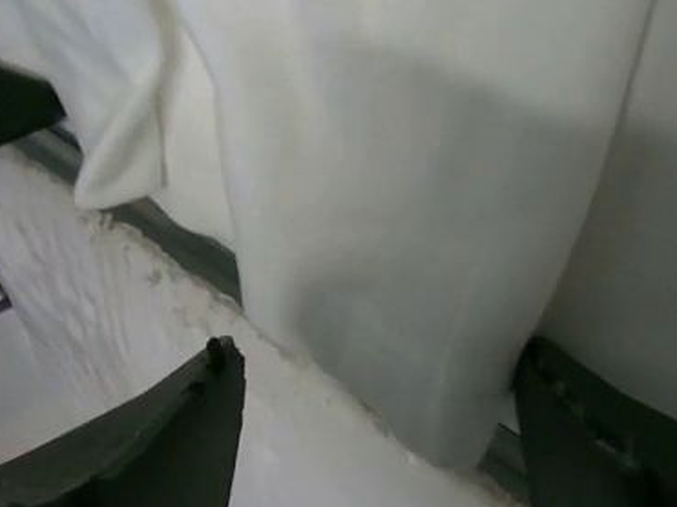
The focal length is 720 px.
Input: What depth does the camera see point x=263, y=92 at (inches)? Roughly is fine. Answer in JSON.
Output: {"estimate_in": 6}
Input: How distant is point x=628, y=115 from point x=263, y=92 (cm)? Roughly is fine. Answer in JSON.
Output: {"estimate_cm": 8}
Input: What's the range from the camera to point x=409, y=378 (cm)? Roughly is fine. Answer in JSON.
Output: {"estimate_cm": 16}
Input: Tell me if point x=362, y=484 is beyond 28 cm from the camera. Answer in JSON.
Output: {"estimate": false}
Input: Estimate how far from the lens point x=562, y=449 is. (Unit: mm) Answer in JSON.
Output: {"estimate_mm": 108}
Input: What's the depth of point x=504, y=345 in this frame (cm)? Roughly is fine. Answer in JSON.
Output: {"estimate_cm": 14}
